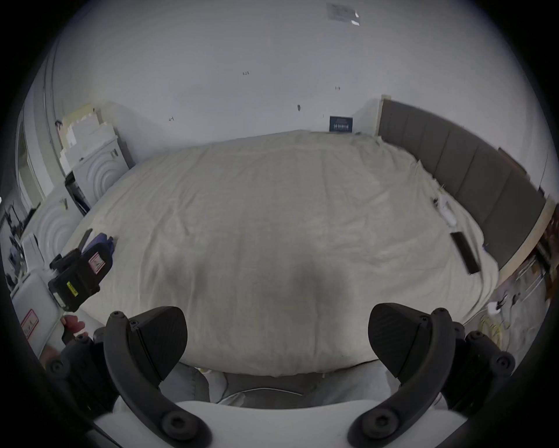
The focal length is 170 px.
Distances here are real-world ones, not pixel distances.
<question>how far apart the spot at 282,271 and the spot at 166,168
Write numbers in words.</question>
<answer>eight hundred ninety-four millimetres</answer>
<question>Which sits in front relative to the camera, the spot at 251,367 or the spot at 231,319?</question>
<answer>the spot at 251,367</answer>
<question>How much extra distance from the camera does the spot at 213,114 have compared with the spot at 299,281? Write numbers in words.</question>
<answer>six hundred fifty-eight millimetres</answer>
